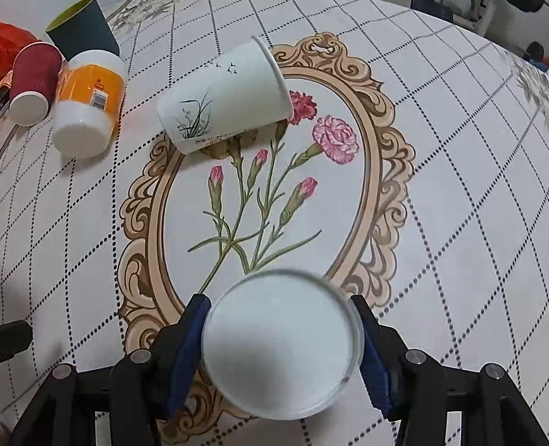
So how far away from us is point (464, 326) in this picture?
166 millimetres
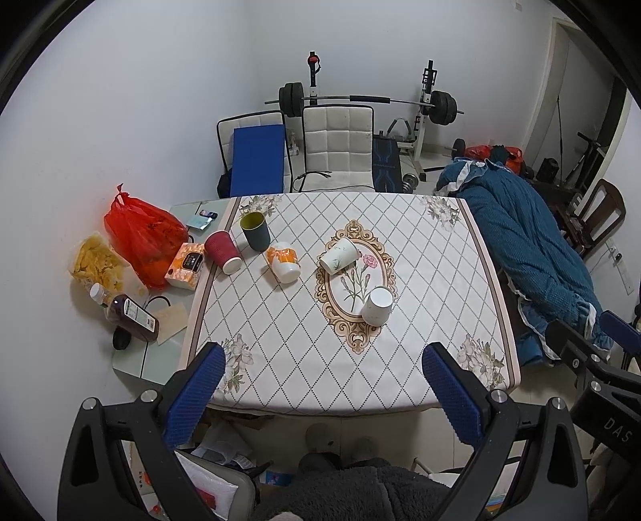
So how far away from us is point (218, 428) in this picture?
934 millimetres
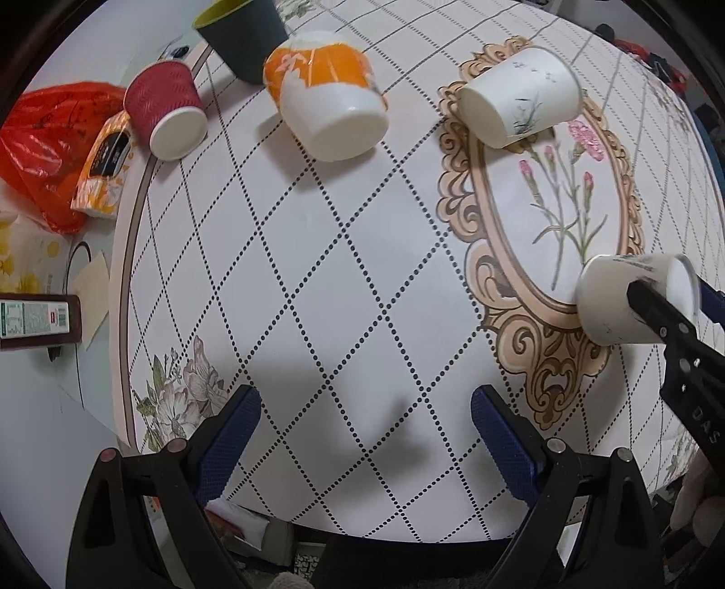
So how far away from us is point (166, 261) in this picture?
280 millimetres
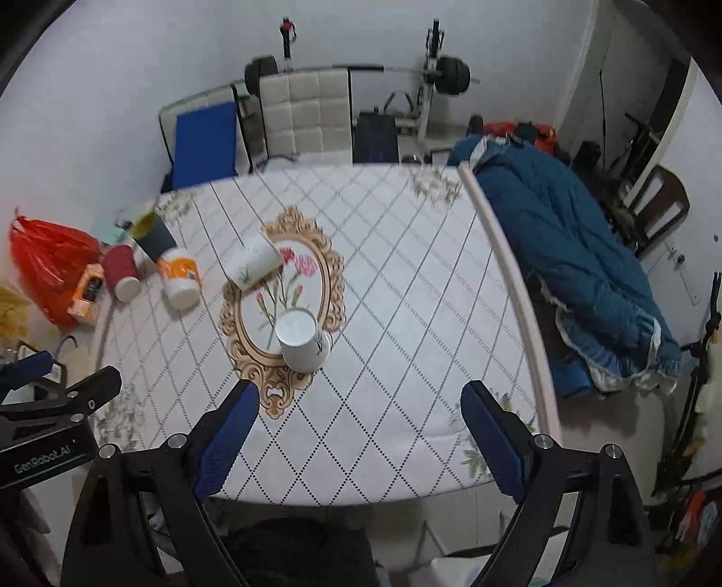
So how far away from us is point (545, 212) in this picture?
1114 millimetres
